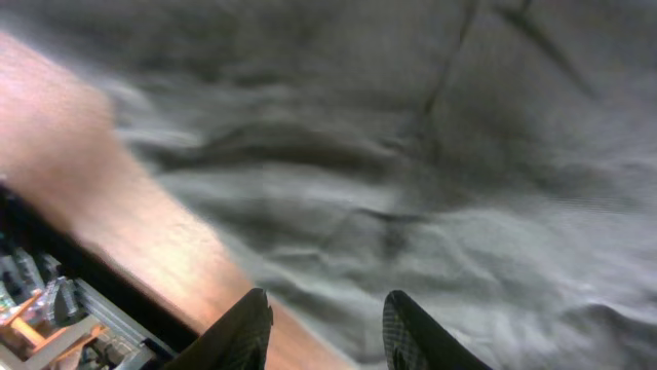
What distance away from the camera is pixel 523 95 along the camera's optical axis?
0.300 feet

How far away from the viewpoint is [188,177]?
0.585ft

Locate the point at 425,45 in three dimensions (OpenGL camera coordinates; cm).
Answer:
(2.9, 4.0, -9.6)

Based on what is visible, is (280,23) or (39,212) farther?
(39,212)

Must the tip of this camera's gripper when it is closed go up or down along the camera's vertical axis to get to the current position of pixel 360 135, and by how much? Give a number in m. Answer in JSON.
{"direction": "up", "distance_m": 0.052}

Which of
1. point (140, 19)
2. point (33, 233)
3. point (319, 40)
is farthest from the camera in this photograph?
point (33, 233)

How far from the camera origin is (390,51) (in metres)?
0.102

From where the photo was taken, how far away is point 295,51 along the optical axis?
0.381 feet

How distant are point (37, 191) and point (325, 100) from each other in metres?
0.300

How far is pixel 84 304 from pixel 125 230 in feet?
0.430

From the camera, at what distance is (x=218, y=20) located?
0.406ft

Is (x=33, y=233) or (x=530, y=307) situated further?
(x=33, y=233)

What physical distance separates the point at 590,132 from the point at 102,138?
0.233 metres

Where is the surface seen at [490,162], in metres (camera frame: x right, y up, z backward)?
(0.052, 0.007, -0.104)

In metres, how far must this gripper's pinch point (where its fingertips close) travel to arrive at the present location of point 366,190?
0.051

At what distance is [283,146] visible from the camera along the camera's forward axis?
13.9cm

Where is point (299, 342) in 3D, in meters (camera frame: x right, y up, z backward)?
(-0.016, -0.099, -0.207)

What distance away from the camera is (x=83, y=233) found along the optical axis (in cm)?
28.2

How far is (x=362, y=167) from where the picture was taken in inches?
4.96

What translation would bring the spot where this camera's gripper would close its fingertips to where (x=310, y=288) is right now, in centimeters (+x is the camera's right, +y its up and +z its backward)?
(-0.8, -2.0, -8.1)

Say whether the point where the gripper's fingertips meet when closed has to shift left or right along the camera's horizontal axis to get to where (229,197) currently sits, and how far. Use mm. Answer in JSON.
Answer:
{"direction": "left", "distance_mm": 49}

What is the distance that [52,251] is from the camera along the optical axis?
298mm

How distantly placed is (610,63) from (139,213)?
0.244 m

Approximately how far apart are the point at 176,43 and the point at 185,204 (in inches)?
3.52

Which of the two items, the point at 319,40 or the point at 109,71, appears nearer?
the point at 319,40

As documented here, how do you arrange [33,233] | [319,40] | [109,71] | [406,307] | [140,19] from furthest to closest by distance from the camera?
[33,233], [109,71], [140,19], [319,40], [406,307]

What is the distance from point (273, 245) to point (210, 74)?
3.46 inches
